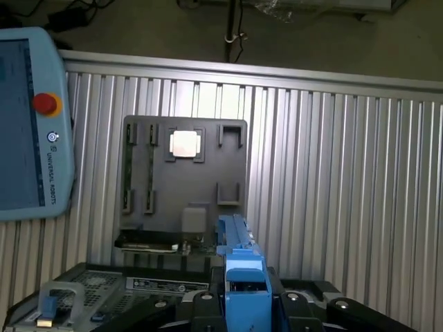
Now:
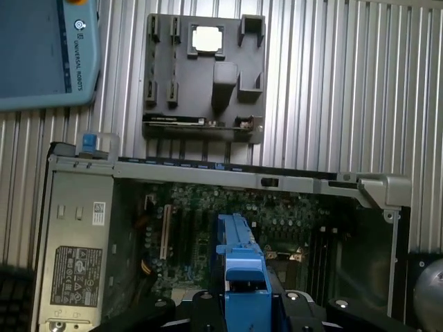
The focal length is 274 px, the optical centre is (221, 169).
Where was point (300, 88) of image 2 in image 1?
[284, 188]
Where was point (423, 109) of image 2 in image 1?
[414, 207]
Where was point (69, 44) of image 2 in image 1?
[42, 157]
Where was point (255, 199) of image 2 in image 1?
hidden
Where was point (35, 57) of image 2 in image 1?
[9, 169]
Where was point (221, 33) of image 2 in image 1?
[199, 137]
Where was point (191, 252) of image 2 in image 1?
out of view
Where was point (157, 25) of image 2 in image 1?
[133, 132]
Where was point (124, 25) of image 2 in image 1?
[100, 126]
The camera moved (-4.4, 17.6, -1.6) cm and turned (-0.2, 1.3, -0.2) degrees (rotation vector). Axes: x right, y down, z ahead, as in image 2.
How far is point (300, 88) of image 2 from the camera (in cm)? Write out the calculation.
Same point in image 1: (284, 188)
Lens distortion: small
Without the rotation = (284, 188) rotated by (0.2, -1.3, 0.2) degrees = (277, 187)
Disparity in y = 187 − 88 = 99 px
Pixels from centre = 187 − 169 = 18 px
Depth = (focal length × move down − pixels from centre × move ahead) / disparity = (274 × 17.6 − 18 × (-1.6)) / 99 = (4822.4 − (-28.8)) / 99 = 4851.2 / 99 = 49.0 cm
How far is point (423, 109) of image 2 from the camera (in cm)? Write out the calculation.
Same point in image 1: (414, 207)
Lens distortion: small
Without the rotation = (414, 207) rotated by (0.2, -1.3, 0.2) degrees = (405, 206)
Disparity in y = 206 − 109 = 97 px
Pixels from centre = 206 − 169 = 37 px
Depth = (focal length × move down − pixels from centre × move ahead) / disparity = (274 × 17.6 − 37 × (-1.6)) / 97 = (4822.4 − (-59.2)) / 97 = 4881.6 / 97 = 50.3 cm
